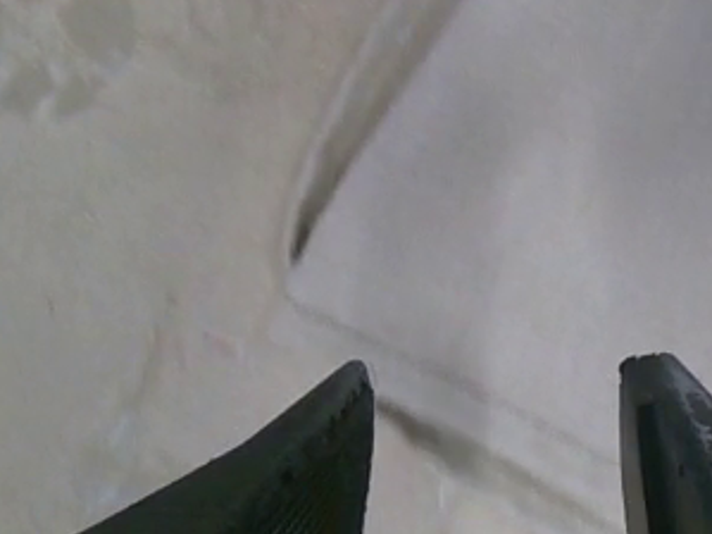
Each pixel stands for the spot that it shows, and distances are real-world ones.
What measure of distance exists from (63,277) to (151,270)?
23 millimetres

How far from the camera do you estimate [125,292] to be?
0.266m

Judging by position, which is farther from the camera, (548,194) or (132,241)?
(132,241)

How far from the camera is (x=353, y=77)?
9.39 inches

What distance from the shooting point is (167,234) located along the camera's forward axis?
260mm

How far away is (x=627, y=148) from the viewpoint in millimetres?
223

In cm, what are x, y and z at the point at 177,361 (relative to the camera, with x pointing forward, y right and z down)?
(26.6, -4.2, 2.2)

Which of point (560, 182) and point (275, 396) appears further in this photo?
point (275, 396)

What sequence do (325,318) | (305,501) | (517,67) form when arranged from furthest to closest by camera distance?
(325,318), (517,67), (305,501)

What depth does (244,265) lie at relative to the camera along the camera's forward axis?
0.839 ft

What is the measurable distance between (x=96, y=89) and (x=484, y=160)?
0.311 feet

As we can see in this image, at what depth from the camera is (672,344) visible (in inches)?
9.00

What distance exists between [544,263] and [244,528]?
15.2 centimetres

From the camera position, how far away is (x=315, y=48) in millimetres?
240

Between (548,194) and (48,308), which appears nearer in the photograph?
(548,194)

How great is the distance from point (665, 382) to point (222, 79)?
5.77 inches

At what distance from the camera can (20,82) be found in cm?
26.3

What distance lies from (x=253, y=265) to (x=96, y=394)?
0.054 meters

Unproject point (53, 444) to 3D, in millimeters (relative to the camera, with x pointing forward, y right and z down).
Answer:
(280, -74, 44)

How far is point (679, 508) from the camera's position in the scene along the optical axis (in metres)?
0.117

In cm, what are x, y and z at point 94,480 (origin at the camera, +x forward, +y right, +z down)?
(27.9, -6.4, 5.3)

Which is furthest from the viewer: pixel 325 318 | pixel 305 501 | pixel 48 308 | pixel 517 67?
pixel 48 308

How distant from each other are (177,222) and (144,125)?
24mm
